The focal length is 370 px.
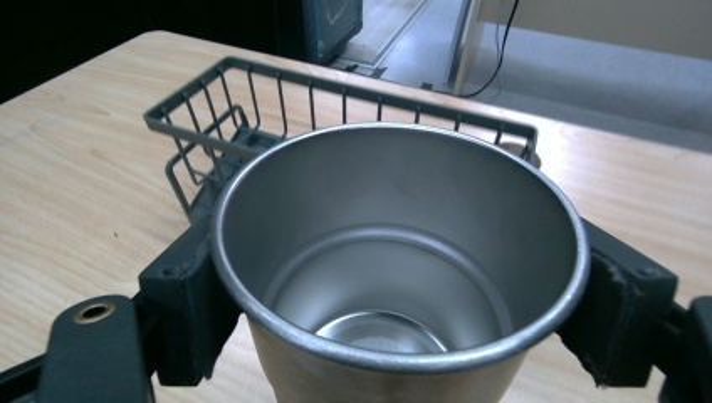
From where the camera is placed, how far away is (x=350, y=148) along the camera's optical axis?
0.318 feet

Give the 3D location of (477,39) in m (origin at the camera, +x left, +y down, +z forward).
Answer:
(-0.537, -0.710, 1.595)

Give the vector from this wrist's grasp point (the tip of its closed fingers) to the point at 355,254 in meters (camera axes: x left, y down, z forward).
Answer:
(0.009, 0.011, 0.008)

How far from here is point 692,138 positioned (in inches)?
59.63

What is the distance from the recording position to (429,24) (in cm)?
223.7

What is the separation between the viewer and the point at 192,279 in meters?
0.065

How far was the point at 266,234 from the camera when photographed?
0.298 ft

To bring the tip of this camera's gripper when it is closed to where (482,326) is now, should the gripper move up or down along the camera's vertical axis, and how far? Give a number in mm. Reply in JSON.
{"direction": "down", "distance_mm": 28}

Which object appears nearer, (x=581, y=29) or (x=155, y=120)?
(x=155, y=120)

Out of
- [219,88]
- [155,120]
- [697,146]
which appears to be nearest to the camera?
[155,120]

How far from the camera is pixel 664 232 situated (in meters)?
0.299

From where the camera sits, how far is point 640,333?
0.063 metres

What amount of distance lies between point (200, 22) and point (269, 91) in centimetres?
128.3

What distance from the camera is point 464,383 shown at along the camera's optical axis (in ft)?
0.173

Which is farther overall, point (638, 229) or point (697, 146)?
point (697, 146)

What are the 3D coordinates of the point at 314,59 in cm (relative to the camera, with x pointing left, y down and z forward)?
(18.0, -63.2, 162.6)

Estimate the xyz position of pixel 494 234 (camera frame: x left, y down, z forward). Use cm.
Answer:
(-3.6, 0.9, 9.4)

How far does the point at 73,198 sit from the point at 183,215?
0.346 feet

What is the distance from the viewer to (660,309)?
0.062 meters

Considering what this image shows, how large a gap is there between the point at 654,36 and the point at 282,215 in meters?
1.713

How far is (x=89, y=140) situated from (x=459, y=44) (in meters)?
1.686

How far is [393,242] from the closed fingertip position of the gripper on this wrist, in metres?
0.011

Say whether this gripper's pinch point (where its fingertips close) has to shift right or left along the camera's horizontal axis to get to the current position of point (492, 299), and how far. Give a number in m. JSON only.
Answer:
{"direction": "right", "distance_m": 0.028}

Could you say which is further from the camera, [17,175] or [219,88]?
[219,88]

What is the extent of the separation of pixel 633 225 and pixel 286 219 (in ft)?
1.071

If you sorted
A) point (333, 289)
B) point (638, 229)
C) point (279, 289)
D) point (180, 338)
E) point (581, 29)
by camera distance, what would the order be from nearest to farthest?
point (180, 338) < point (279, 289) < point (333, 289) < point (638, 229) < point (581, 29)

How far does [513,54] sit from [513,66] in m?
0.137
